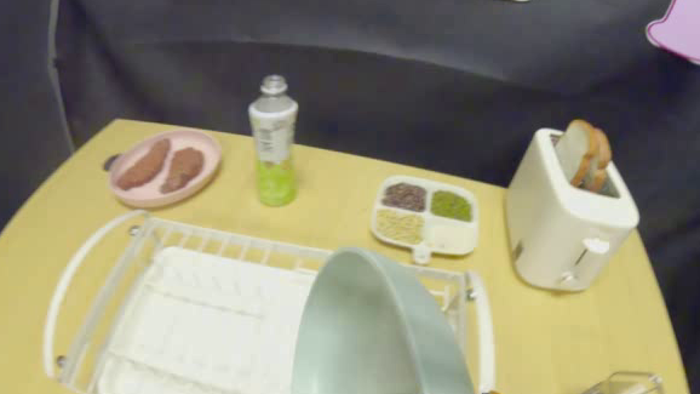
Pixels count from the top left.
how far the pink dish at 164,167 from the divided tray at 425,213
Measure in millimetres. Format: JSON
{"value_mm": 485}
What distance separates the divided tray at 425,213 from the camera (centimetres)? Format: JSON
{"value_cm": 63}
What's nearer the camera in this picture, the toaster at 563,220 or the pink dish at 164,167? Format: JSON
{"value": "toaster"}
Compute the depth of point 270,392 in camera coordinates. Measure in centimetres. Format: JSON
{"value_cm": 35}
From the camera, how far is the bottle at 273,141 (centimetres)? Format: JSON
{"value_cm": 53}
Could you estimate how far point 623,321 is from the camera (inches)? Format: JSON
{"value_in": 18}
